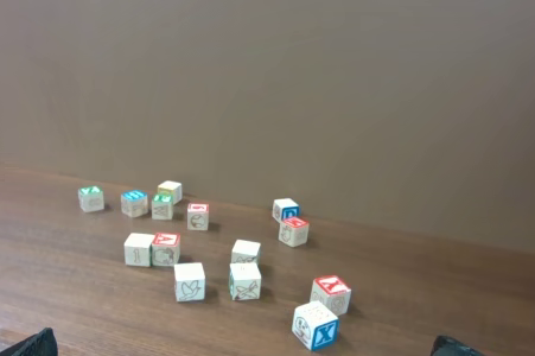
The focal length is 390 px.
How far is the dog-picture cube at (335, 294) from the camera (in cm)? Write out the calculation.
Actual size ≈ 4.1 cm
Edge pixels: (313, 282), (348, 302)
Apparent size = √((348 - 313)² + (302 - 282)²) = 40 px
Depth = focal length × actual size / apparent size = 390 × 4.1 / 40 = 40.0 cm
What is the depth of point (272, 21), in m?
0.539
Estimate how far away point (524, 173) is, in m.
0.532
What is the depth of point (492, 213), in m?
0.563
